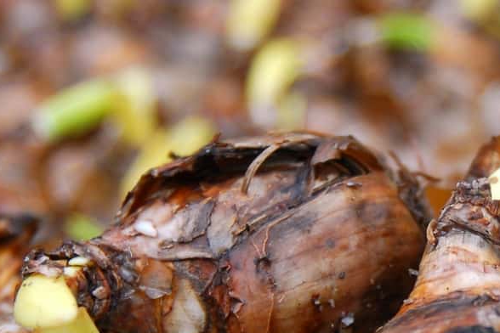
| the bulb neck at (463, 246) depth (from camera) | 0.218 metres. |
